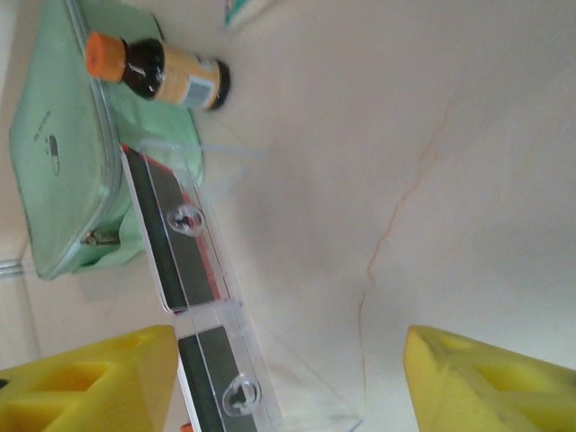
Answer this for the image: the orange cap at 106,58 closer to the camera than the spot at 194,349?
no

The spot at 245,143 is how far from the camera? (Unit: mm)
It's roughly 286 mm from the lens.

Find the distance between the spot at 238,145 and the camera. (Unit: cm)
Depth: 29 cm.

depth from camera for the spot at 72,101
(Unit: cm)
The camera is 30 cm from the spot at 72,101.

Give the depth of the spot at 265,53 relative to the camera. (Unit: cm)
Roughly 26 cm from the viewpoint.

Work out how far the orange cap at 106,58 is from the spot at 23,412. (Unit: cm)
Around 23 cm.

